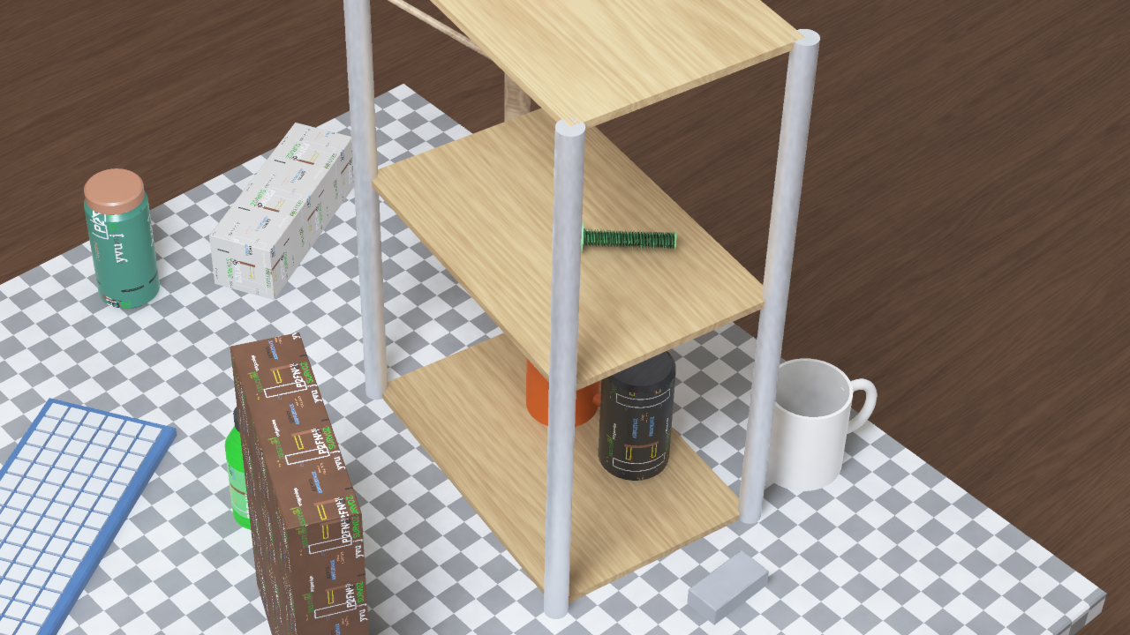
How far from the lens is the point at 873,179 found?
3.338 meters

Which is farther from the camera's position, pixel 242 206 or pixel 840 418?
pixel 242 206

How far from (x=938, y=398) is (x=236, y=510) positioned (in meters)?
1.320

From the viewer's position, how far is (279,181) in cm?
221.5

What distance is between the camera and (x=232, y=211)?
217.8 cm

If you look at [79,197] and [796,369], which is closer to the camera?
[796,369]

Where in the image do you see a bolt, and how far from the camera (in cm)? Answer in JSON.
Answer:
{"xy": [629, 238], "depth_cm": 182.2}

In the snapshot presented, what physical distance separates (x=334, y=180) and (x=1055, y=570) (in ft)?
2.730

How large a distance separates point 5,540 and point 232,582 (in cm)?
20.6

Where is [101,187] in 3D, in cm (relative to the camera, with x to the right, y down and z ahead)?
(-44.5, -12.5, 208.8)

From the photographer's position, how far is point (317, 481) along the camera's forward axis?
1.607 meters

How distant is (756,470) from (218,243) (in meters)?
0.600

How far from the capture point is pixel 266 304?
2175 millimetres

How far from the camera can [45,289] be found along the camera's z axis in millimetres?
2184

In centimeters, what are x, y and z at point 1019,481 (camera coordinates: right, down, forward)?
(60.2, 21.7, 287.8)

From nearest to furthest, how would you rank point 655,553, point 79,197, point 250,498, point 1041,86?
point 250,498
point 655,553
point 79,197
point 1041,86

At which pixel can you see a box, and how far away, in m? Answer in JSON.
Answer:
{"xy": [282, 211], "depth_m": 2.180}

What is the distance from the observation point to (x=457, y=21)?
1.630 m

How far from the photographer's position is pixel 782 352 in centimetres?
305.0
